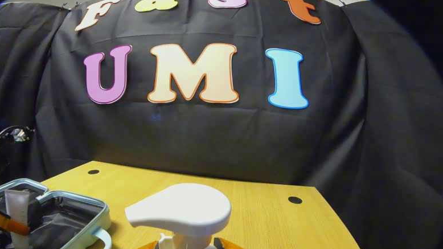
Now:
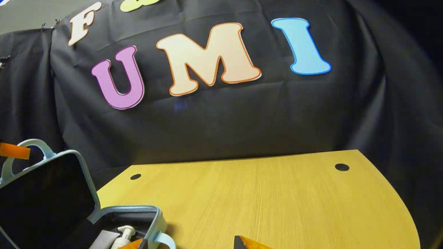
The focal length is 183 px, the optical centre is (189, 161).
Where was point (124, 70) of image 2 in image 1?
[113, 66]
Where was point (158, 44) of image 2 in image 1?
[153, 50]
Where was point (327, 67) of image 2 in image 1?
[304, 103]
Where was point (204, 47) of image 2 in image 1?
[193, 61]
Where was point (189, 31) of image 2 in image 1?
[186, 44]
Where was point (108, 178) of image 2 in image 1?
[66, 167]
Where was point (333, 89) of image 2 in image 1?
[304, 126]
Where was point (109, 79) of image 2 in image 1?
[96, 72]
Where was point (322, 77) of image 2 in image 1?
[296, 112]
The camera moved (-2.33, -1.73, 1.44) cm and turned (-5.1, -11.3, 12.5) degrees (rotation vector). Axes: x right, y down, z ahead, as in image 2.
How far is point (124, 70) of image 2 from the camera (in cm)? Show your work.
Match in image 1: (113, 66)
Lens distortion: too large to triangulate
Estimated depth ≈ 75.1 cm
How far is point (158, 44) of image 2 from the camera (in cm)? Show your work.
Match in image 1: (153, 50)
Lens distortion: too large to triangulate
Estimated depth ≈ 65.9 cm
